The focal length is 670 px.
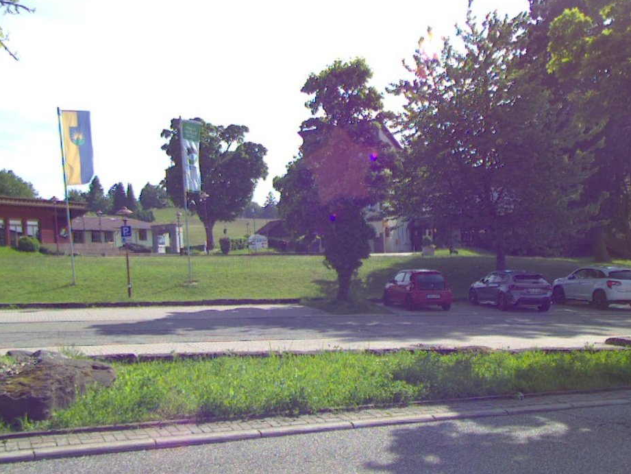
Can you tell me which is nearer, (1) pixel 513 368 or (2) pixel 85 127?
(1) pixel 513 368

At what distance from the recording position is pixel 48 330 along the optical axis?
1614cm

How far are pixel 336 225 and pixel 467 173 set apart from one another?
32.1 ft

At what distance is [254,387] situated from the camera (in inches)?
286

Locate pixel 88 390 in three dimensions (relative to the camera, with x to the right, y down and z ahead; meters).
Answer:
(-2.37, 1.54, 6.88)

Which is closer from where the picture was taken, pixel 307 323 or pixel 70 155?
pixel 307 323

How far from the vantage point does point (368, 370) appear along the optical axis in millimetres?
8510

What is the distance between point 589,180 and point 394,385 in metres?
32.7

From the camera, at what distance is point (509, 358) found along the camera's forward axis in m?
10.1

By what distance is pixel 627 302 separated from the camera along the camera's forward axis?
26920mm

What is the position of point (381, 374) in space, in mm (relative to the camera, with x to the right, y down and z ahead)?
(782, 1594, 8058)

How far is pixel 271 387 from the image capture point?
277 inches

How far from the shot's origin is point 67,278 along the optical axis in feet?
92.2

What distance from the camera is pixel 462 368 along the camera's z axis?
9126mm

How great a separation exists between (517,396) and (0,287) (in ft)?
75.8

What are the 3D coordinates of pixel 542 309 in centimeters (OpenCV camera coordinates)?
(800, 247, 2409)

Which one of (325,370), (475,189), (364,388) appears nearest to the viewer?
(364,388)

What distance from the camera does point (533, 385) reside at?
28.2 ft

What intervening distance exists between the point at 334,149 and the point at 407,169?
478cm

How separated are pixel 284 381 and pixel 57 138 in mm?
23158

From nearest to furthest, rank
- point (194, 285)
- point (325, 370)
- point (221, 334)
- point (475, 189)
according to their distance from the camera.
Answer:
1. point (325, 370)
2. point (221, 334)
3. point (194, 285)
4. point (475, 189)

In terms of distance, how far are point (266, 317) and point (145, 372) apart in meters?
12.3

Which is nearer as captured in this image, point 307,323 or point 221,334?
point 221,334
